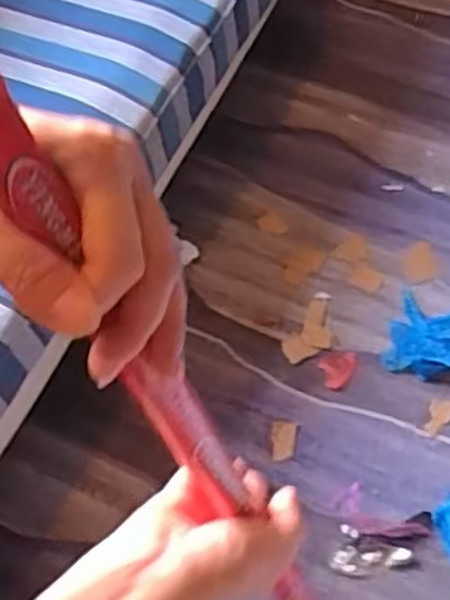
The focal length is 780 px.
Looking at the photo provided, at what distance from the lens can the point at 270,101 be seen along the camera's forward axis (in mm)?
1652

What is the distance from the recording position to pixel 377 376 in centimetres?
136.0

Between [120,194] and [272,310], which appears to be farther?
[272,310]

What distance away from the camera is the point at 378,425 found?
133.0cm

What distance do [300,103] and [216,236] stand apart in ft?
1.26

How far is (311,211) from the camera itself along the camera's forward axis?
1.55 meters

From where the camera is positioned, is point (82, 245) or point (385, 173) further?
point (385, 173)

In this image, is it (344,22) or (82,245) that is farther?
(344,22)

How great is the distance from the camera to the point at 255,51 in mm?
1719

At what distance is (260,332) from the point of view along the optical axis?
1418 mm

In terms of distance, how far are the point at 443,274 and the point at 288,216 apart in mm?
310

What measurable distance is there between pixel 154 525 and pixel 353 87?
56.44 inches

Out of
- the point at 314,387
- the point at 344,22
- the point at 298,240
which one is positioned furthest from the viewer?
the point at 344,22

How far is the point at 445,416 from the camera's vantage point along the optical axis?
1.33m

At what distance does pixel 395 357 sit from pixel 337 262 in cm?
21.6

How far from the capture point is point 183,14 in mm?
1256

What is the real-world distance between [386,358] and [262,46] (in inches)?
30.44

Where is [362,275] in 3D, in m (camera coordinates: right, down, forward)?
(0.252, -0.049, 1.457)

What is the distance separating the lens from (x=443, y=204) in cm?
152.3

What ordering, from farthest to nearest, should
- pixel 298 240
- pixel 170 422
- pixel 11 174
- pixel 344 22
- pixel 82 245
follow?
1. pixel 344 22
2. pixel 298 240
3. pixel 170 422
4. pixel 82 245
5. pixel 11 174

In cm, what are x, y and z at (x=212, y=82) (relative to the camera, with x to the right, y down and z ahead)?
(-2.1, -37.6, 131.7)

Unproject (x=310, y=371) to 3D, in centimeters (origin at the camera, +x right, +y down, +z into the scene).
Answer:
(14.6, 11.8, 137.4)

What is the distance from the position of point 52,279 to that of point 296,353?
1161 mm
